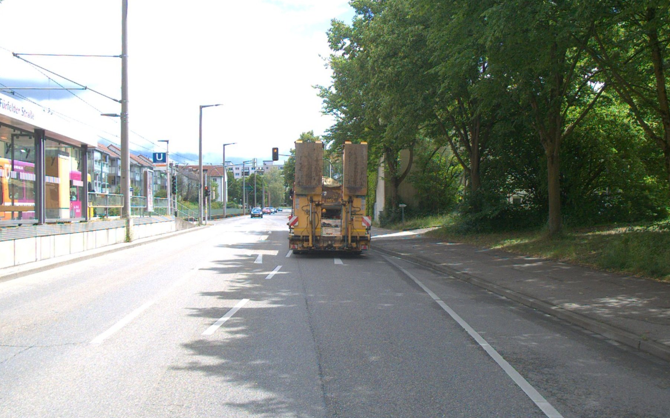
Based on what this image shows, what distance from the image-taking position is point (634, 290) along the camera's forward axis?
10190mm

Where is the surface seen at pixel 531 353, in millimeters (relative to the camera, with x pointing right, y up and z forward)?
(2140, -1506, 6582)

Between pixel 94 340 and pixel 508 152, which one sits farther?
pixel 508 152

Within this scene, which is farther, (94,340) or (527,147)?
(527,147)

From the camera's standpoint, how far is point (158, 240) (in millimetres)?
26359

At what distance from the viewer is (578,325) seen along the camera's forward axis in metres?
8.31

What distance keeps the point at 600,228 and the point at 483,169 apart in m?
6.87

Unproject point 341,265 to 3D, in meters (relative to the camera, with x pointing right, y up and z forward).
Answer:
(0.18, -1.50, 16.87)

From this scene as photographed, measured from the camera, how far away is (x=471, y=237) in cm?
2493

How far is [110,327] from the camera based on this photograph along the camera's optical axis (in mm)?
7814

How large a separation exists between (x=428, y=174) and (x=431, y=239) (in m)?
15.5

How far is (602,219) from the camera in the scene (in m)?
24.2

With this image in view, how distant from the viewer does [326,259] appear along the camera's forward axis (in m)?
18.8

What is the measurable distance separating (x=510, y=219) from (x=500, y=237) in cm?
280

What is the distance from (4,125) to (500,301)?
11.0 m

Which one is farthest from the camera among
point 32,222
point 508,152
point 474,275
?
point 508,152

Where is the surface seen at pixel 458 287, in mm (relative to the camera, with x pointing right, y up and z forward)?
(2508, -1527, 12244)

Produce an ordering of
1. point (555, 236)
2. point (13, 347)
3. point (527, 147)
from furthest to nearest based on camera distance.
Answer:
point (527, 147) > point (555, 236) > point (13, 347)

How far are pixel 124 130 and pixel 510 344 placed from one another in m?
20.0

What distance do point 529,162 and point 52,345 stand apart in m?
23.6

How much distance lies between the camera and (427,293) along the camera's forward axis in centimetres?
1136

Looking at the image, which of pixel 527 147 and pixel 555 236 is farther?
pixel 527 147

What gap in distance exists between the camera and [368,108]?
2731 cm
